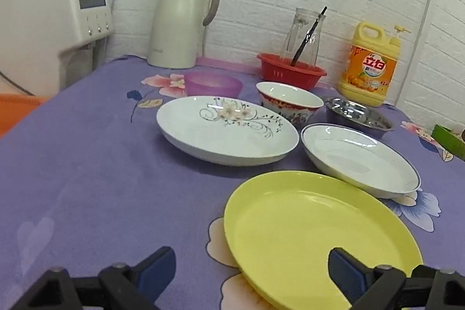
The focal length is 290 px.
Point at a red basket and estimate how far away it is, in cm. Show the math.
Position in the image: (278, 69)
Edges: (261, 64), (318, 80)
Span in pixels = √((318 - 261)² + (80 - 64)²) = 59 px
Real span ≈ 14.4 cm
Depth = focal length · real span / span in pixels = 290 · 14.4 / 59 = 70.8 cm
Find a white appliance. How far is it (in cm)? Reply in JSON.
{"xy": [36, 18], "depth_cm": 43.4}
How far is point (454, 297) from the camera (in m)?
0.075
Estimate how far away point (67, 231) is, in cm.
18.8
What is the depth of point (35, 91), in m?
0.535
